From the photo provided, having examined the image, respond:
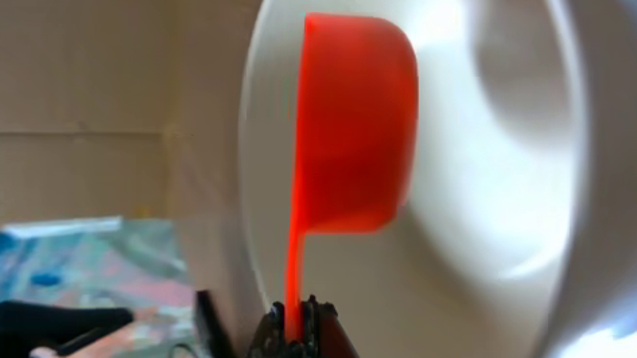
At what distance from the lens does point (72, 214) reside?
0.892 metres

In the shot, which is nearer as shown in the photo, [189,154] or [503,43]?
[503,43]

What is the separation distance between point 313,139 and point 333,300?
0.376 feet

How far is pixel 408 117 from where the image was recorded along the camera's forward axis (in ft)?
0.339

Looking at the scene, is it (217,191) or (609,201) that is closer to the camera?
(609,201)

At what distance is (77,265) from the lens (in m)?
0.939

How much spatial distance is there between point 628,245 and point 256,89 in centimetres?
15.3

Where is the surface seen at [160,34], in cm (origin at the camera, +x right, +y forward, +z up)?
(-30.0, 81.1, 27.5)

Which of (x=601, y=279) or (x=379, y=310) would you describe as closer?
(x=601, y=279)

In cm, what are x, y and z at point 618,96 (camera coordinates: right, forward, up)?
(5.5, 8.4, 1.5)

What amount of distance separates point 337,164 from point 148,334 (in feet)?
3.785

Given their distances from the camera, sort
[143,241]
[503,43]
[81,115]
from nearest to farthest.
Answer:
[503,43], [81,115], [143,241]

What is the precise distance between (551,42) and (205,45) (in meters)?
0.576

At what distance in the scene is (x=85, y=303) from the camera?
97.1 cm

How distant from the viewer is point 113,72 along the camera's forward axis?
80.1 cm

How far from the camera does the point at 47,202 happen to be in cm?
85.6

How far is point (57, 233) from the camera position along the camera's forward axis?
89.9 centimetres

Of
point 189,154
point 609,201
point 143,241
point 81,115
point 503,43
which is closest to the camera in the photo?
point 609,201

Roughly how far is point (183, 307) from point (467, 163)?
106.9 cm

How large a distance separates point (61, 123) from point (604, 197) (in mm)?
908

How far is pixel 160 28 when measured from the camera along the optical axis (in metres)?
0.808

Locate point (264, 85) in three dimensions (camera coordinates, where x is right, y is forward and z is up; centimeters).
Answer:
(-2.6, 20.4, 4.4)

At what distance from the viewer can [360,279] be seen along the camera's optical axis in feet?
0.661
